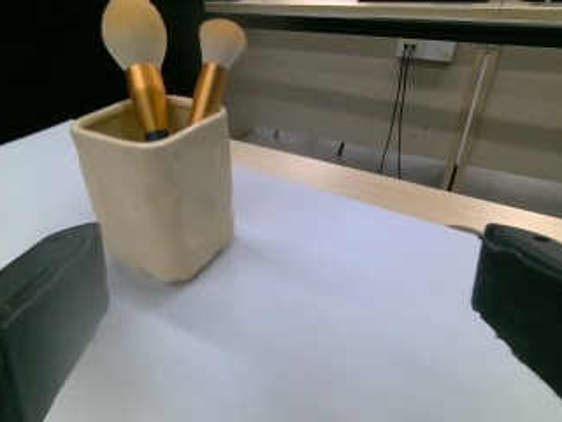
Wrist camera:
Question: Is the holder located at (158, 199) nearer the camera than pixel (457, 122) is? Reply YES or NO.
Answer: YES

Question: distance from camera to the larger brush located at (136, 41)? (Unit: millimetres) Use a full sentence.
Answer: Looking through the camera, the larger brush located at (136, 41) is about 246 millimetres away.

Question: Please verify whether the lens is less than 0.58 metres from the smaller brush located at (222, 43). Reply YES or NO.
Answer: YES

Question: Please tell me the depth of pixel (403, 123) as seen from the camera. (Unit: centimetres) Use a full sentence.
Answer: Relative to the camera, pixel (403, 123) sits at a depth of 139 centimetres.

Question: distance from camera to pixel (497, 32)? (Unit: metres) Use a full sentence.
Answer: The estimated depth of pixel (497, 32) from the camera is 0.83 metres.

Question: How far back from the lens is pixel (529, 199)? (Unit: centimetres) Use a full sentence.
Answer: Pixel (529, 199) is at a depth of 147 centimetres.

